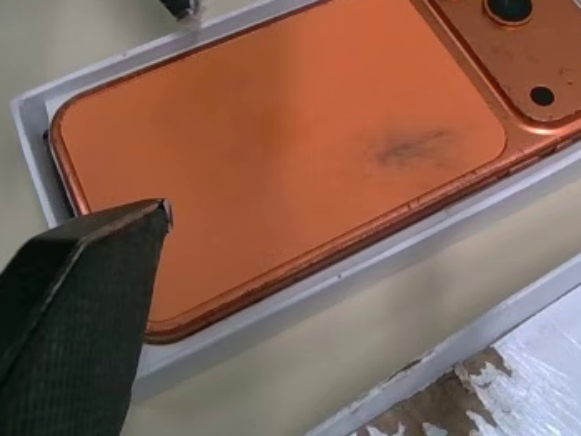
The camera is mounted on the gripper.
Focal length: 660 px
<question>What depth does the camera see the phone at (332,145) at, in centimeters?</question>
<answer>Approx. 17.7cm</answer>
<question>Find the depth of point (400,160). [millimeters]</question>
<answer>Approx. 174mm</answer>
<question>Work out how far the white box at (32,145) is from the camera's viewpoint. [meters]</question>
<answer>Approx. 0.187m</answer>
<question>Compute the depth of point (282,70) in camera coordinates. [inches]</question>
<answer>Approx. 7.4in</answer>
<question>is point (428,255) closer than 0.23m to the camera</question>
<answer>Yes</answer>
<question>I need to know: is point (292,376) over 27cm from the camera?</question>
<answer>No</answer>
